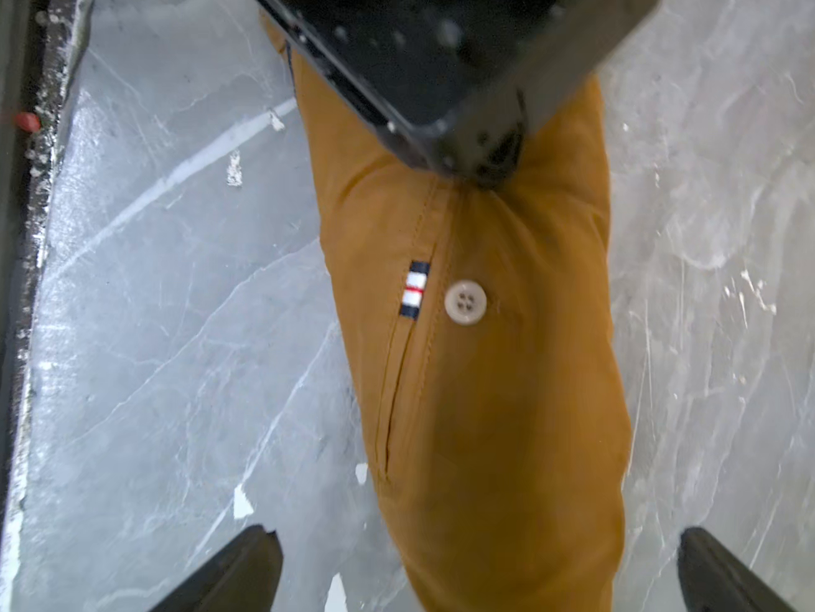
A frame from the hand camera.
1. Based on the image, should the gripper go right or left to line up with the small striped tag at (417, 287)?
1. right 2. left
2.
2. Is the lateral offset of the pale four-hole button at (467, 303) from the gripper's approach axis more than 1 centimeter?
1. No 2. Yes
2.
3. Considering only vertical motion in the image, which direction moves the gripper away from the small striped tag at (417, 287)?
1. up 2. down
2.
